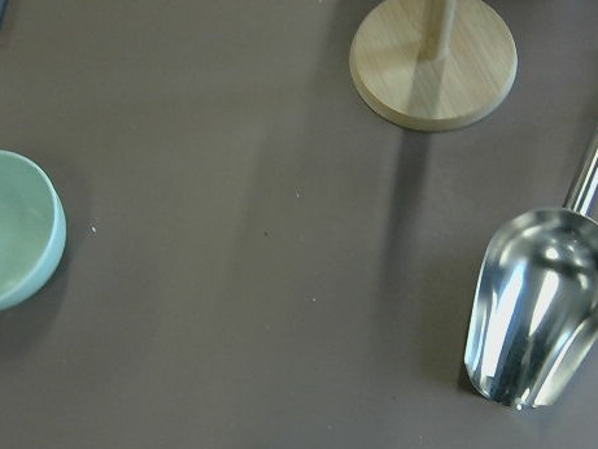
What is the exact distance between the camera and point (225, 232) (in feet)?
1.676

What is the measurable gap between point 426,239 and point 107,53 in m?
0.359

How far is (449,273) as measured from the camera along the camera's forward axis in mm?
475

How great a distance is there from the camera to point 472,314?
43.1 centimetres

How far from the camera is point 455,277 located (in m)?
0.473

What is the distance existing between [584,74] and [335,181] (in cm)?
24.5

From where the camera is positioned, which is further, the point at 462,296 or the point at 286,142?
the point at 286,142

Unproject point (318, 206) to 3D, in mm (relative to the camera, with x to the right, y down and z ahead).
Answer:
(17, -15, 511)

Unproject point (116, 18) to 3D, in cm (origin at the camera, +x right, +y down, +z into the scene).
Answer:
(-18.2, -20.5, 61.6)

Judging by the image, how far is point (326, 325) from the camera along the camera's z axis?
1.540 feet

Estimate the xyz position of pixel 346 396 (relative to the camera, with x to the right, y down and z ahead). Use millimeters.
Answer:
(36, 130, 446)

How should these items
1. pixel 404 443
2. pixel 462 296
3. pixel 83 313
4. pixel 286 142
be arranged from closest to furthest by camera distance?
pixel 404 443
pixel 462 296
pixel 83 313
pixel 286 142

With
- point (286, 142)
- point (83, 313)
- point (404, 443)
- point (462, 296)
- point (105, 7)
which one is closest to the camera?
point (404, 443)

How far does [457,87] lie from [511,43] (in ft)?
0.223

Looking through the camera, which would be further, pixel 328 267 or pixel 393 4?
pixel 393 4

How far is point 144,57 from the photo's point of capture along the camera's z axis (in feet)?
1.947

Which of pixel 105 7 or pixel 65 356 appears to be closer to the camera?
pixel 65 356

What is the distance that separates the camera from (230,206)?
1.707 feet

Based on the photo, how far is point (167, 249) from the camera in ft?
1.678

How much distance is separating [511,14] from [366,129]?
18.3cm

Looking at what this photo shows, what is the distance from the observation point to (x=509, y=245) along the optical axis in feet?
1.459

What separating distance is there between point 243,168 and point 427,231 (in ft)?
0.558

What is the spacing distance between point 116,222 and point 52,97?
153mm
